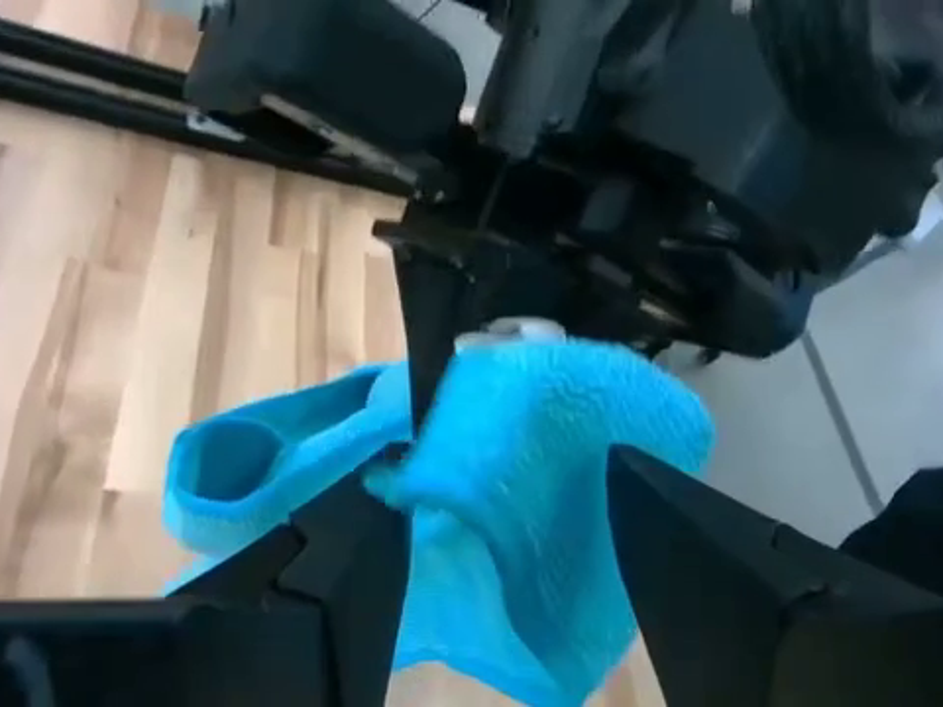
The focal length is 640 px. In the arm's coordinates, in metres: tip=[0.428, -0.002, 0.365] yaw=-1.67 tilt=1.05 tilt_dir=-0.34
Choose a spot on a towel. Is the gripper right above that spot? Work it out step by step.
Towel: pixel (519, 617)
Spot straight below the gripper: below the image
Error right in the image ≈ 0.004 m
Error up in the image ≈ -0.022 m, ignoring height (the point only appears above the landing spot because of the viewpoint)
Image right, in the arm's axes = (cos(yaw), sin(yaw)) = (cos(-1.67), sin(-1.67)) = (-0.099, -0.995)
Image up, in the arm's axes = (-sin(yaw), cos(yaw)) = (0.995, -0.099)
Move = error right × image right + error up × image up = 0.004 × (-0.099, -0.995) + (-0.022) × (0.995, -0.099) = (-0.022, -0.002) m
Goal = tip + move = (0.428, -0.002) + (-0.022, -0.002) = (0.406, -0.004) m
Distance to move = √((-0.022)² + (-0.002)²) = 0.022 m
Lined up (within 0.02 m)? 0.022 ≥ 0.02, so no
